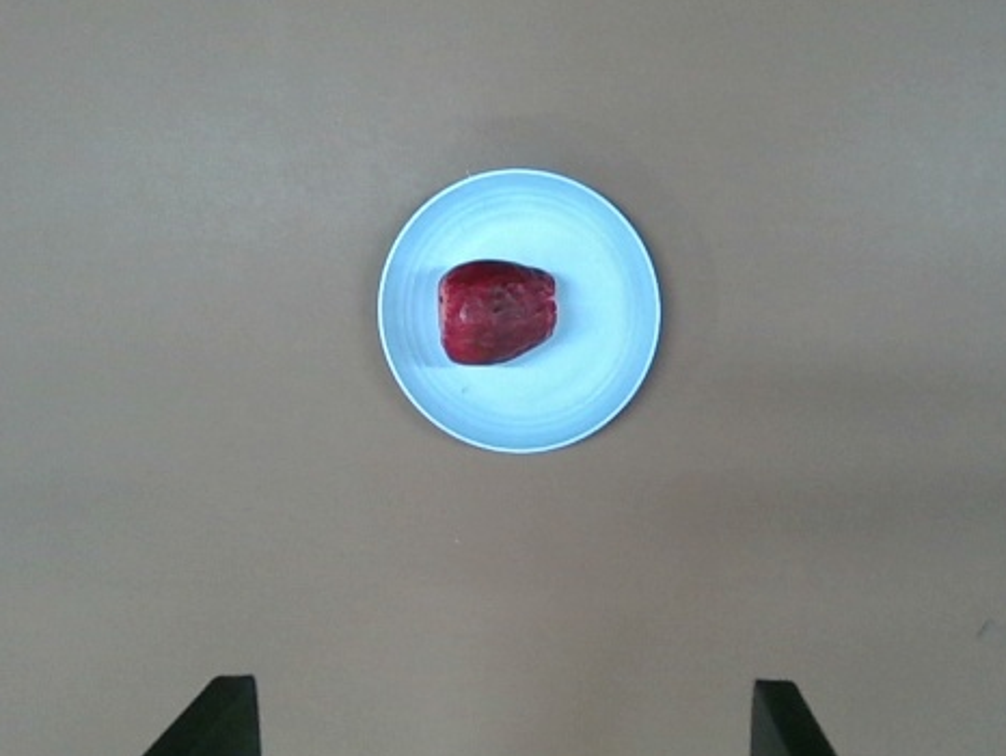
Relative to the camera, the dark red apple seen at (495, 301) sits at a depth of 54.7 centimetres.
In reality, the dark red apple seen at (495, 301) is 7.7 centimetres wide.
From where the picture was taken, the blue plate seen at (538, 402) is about 61.8 centimetres away.
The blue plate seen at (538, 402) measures 20.1 centimetres across.
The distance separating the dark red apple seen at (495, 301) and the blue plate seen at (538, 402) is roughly 10.0 centimetres.
